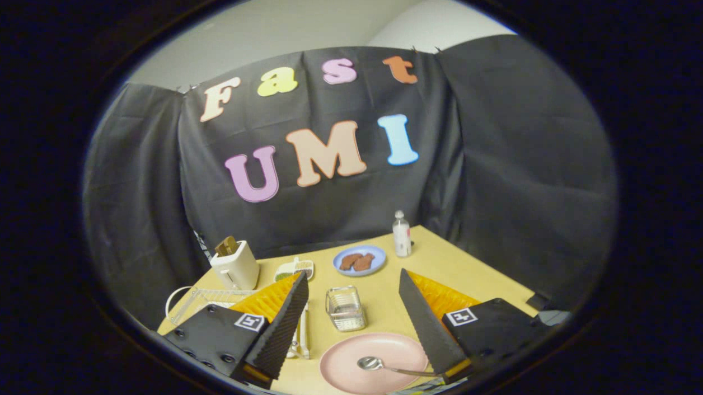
Camera distance of the white toaster at 235,264 in inches? A rough figure will do. Answer in JSON.
=> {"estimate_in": 20}
Checking: how far is pixel 385,324 from my camera right now in inches? A rough figure will do. Answer in JSON.
=> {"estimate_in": 13}
Tell me how far into the scene the blue plate at 360,260 sits, measured from the camera. Answer in inches. A rough figure will do. Answer in JSON.
=> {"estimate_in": 26}
